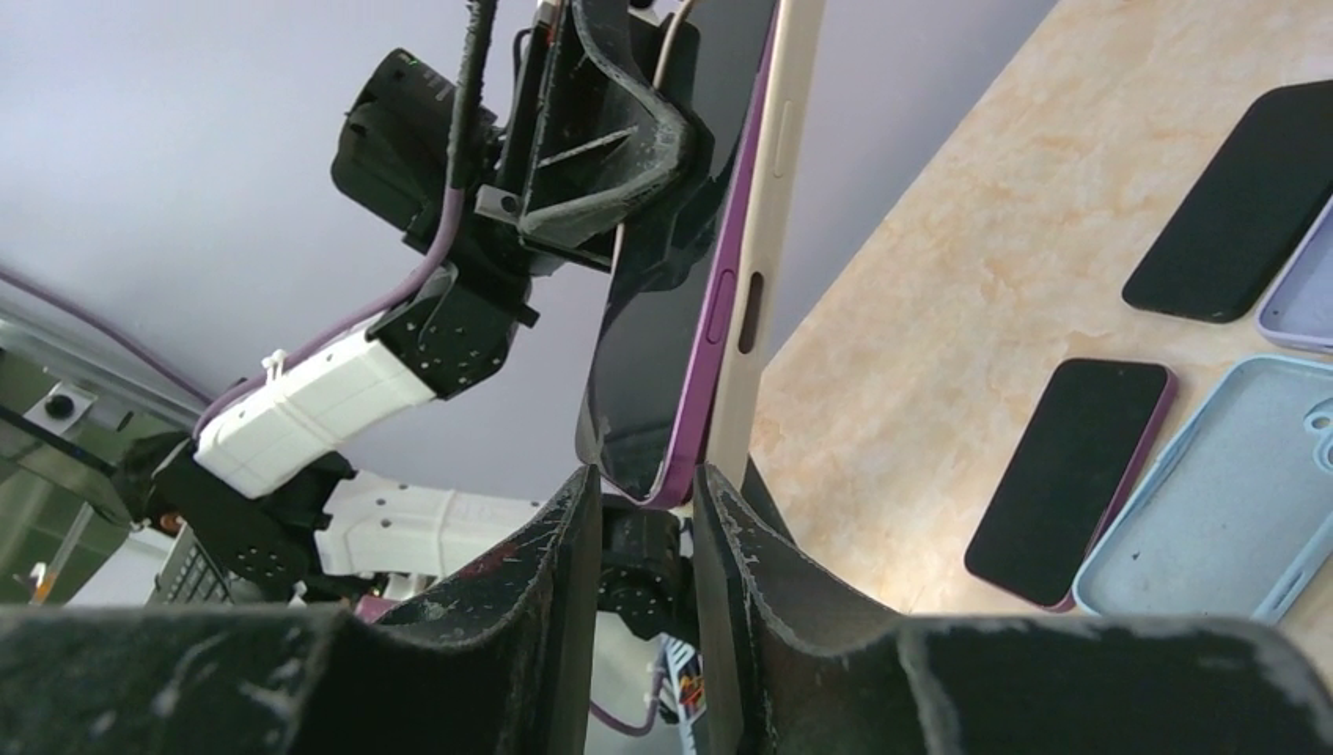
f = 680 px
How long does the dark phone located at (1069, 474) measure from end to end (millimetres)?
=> 146 mm.
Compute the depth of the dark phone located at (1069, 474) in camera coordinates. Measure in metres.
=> 0.376 m.
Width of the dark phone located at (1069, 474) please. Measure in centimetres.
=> 6.4 cm.
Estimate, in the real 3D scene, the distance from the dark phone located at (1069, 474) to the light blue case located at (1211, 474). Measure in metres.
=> 0.066 m.
